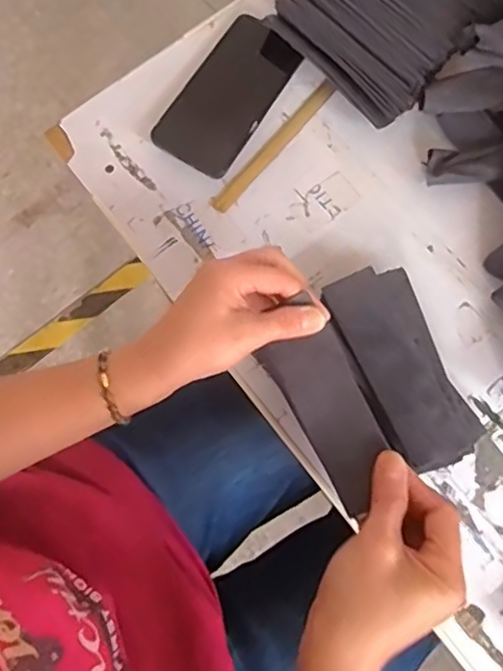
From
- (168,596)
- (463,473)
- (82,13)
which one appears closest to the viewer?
(168,596)

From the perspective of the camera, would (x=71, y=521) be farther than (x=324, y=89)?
No

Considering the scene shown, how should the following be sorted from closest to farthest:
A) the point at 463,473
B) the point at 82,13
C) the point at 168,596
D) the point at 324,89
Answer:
the point at 168,596, the point at 463,473, the point at 324,89, the point at 82,13

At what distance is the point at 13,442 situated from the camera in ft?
1.293

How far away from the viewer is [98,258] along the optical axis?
1310mm

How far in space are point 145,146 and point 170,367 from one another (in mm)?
244

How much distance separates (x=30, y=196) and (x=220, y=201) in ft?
3.267

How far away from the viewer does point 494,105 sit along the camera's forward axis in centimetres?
51.7

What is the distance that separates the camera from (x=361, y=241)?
20.69 inches

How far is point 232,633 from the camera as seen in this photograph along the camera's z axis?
567mm

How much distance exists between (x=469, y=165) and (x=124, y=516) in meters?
0.406

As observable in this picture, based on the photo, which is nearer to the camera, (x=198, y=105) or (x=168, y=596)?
(x=168, y=596)

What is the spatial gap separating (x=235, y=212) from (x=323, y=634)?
323mm

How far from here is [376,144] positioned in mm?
541

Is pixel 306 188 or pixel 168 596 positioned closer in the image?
pixel 168 596

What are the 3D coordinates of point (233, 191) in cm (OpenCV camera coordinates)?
(-1.6, -13.3, 53.3)

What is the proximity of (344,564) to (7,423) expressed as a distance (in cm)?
22.2

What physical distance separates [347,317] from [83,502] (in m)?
0.243

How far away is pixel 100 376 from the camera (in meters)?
0.402

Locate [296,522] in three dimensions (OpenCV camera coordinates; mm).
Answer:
(45, 181, 650)

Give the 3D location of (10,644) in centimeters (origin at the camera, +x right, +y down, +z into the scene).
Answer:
(-10.4, 12.9, 28.3)

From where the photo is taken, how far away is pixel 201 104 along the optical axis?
0.539 m

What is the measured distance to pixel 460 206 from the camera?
52.2 centimetres
